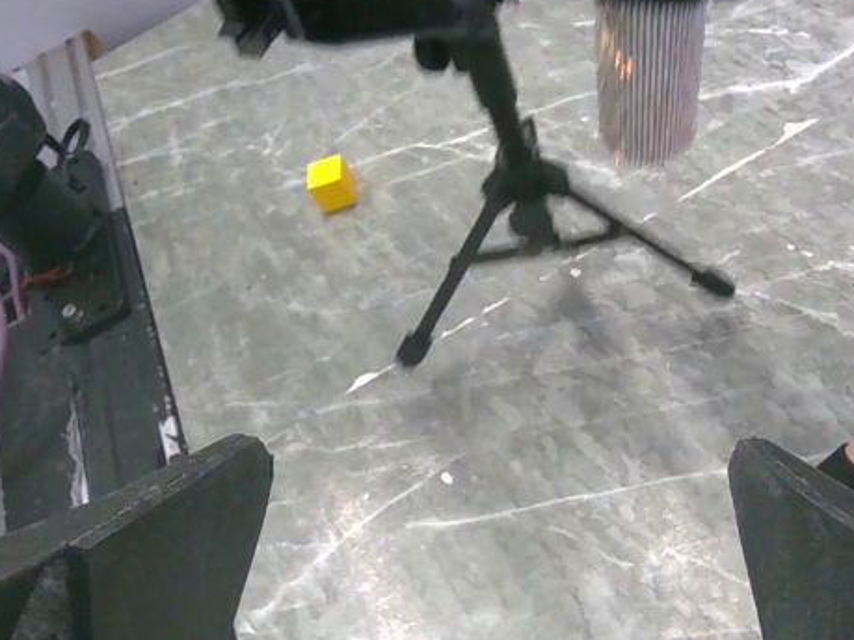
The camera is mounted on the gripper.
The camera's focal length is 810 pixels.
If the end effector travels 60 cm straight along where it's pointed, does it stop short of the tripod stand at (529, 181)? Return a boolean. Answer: False
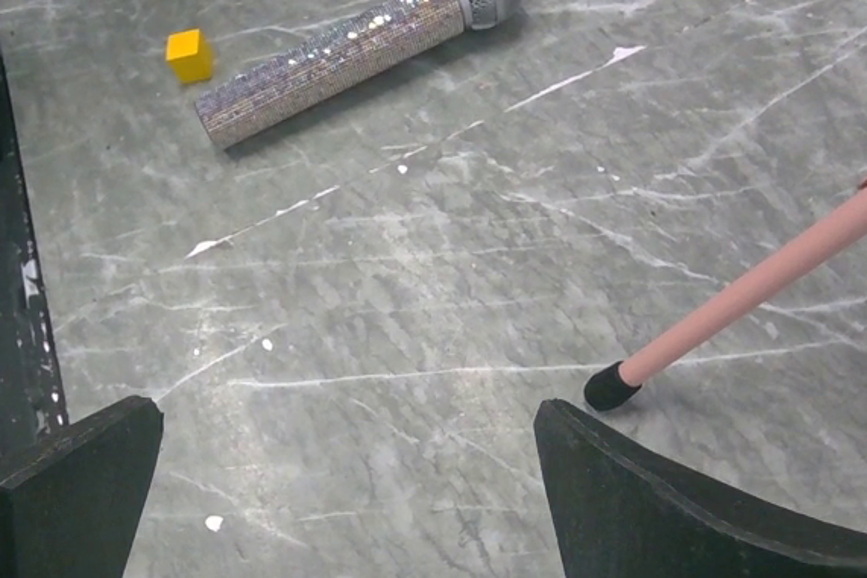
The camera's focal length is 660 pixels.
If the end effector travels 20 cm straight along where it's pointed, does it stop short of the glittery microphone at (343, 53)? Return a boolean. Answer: True
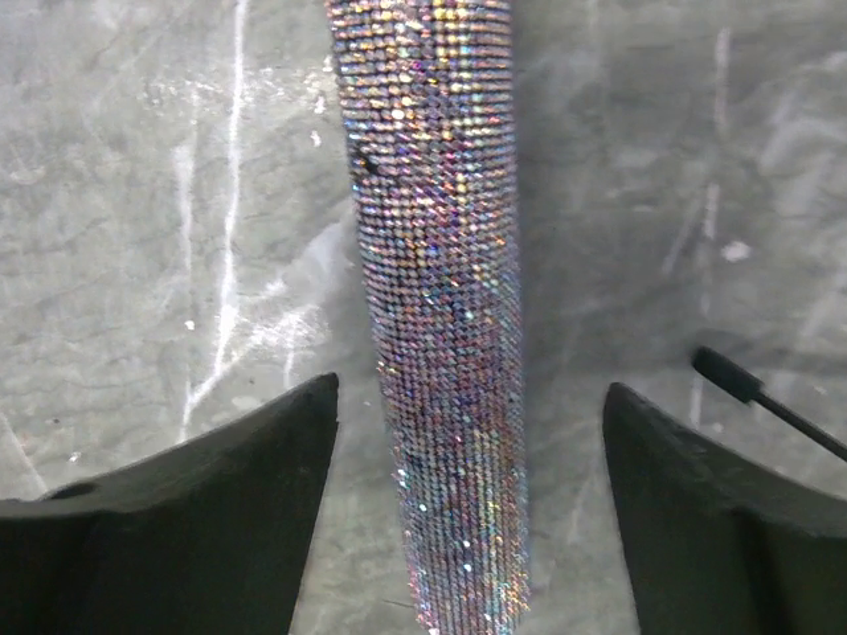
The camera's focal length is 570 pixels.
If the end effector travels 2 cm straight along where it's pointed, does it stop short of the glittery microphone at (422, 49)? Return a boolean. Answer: True
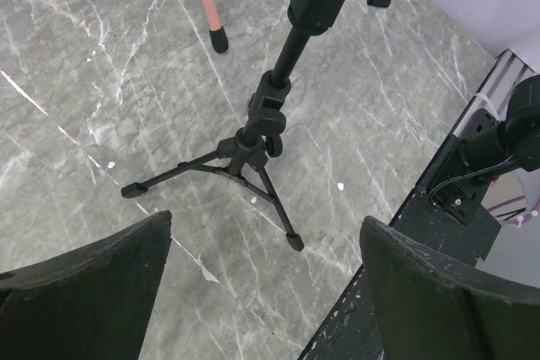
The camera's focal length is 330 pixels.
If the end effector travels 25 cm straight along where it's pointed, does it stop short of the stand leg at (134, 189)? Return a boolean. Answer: False
